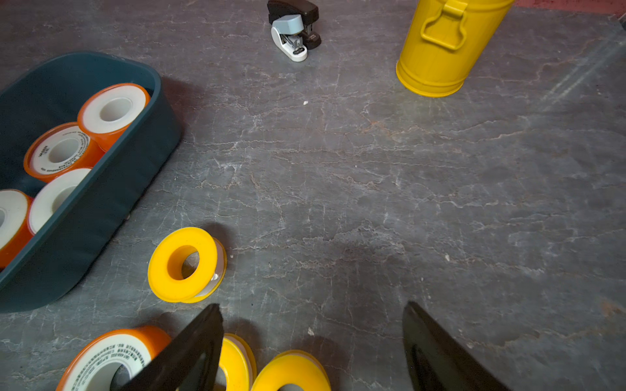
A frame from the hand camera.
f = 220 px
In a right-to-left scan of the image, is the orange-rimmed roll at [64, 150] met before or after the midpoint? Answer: after
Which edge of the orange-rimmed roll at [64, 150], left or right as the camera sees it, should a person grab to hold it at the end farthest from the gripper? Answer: left
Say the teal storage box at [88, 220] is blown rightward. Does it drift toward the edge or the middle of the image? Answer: the middle
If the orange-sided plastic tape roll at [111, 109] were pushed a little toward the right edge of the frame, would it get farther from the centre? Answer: no
